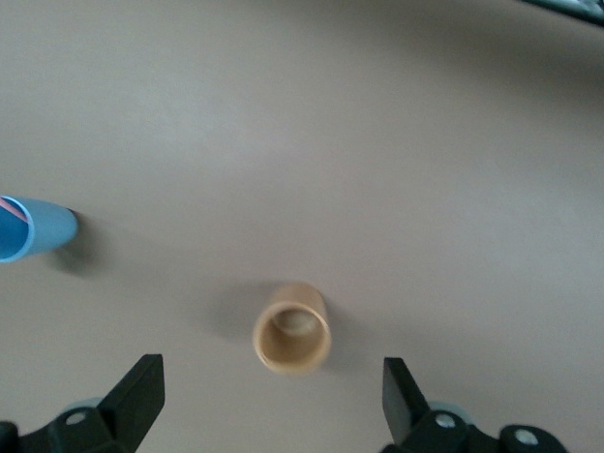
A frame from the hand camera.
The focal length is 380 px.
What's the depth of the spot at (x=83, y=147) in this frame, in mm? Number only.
530
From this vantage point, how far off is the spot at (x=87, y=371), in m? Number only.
0.545
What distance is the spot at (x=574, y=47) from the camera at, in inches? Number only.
19.8
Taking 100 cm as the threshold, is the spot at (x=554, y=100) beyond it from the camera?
No.
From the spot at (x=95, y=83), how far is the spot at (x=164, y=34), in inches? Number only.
4.7
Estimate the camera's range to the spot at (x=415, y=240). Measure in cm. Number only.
52.1
